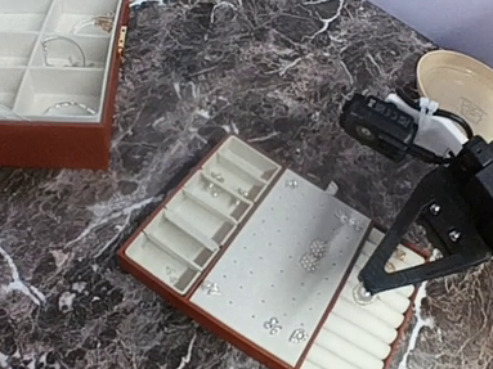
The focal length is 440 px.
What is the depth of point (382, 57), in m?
0.582
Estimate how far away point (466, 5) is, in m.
0.656
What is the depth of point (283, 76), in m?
0.500
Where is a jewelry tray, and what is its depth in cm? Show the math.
Position in the image: (250, 248)
Endpoints: (169, 198), (398, 343)
Apparent span = sqrt((398 - 169)**2 + (343 - 198)**2) = 271 px
Real span ~ 21.2 cm
Distance from the camera = focal length * real span / apparent span = 440 * 21.2 / 271 = 34.4 cm
